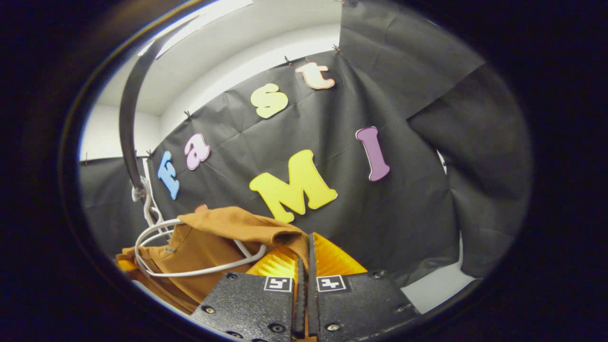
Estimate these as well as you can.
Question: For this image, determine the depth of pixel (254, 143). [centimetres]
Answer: 76.6 cm

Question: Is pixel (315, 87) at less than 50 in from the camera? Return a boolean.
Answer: true

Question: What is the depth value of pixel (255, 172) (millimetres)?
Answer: 741 mm

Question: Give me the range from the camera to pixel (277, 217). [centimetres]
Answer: 70.3 cm

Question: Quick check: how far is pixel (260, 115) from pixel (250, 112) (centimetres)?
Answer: 8.0 cm

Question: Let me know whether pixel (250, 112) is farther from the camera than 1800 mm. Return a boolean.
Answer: false

